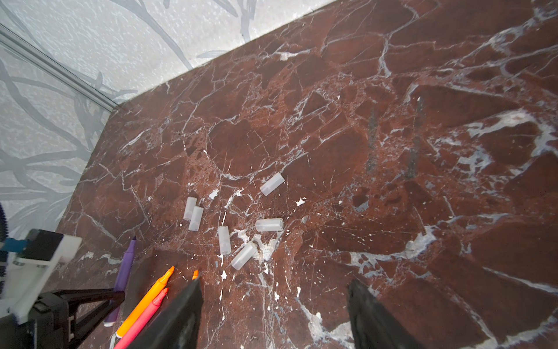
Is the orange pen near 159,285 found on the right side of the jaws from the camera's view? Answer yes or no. no
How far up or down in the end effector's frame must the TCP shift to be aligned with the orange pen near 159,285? down: 18.7 centimeters
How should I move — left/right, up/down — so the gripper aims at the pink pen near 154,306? left: 17.8 centimeters; down: 20.4 centimeters
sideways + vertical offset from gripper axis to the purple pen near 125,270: left: 24.0 centimeters; down: 18.1 centimeters
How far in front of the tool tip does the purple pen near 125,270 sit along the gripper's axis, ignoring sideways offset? 15.4 centimeters
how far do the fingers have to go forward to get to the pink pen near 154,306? 11.6 centimeters
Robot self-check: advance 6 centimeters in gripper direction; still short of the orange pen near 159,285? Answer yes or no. yes
